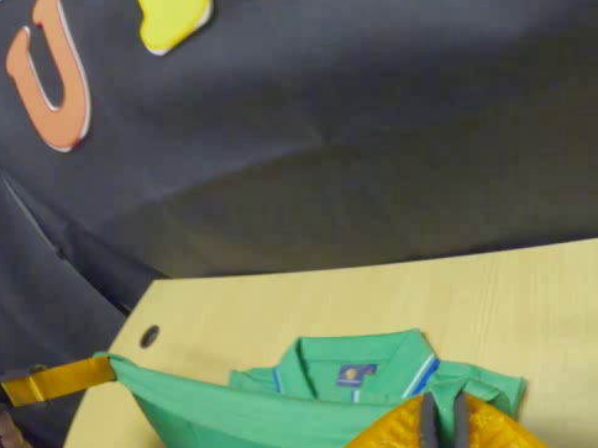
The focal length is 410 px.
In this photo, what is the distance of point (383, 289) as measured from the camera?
417 millimetres

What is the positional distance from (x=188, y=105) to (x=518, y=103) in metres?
0.315

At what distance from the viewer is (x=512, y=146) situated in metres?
0.265

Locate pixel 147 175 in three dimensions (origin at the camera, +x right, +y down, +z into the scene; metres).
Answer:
(-0.215, -0.071, 0.519)

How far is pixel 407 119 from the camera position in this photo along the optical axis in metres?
0.289

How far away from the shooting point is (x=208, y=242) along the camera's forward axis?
574mm

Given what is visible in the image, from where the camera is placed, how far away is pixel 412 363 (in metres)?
0.311

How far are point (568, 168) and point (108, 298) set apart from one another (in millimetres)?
1060

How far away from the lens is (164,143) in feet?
1.486

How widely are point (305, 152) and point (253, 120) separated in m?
0.061

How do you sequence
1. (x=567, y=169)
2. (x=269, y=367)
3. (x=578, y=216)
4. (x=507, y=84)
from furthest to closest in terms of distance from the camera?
(x=269, y=367), (x=578, y=216), (x=567, y=169), (x=507, y=84)

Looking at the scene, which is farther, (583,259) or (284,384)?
(284,384)

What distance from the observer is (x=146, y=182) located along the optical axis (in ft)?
1.738

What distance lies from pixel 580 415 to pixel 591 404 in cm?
1.2

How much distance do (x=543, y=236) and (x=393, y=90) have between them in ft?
0.695

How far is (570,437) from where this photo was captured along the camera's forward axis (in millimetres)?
183

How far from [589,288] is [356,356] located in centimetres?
22.8

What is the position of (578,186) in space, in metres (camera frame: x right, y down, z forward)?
(0.226, -0.036, 0.264)

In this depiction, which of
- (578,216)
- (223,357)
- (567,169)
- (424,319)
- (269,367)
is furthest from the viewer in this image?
(223,357)

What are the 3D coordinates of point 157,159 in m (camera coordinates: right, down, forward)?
(-0.187, -0.089, 0.483)

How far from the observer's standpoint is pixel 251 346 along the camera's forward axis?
469mm

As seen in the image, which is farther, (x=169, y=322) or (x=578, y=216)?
(x=169, y=322)

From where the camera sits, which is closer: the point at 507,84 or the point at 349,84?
the point at 507,84
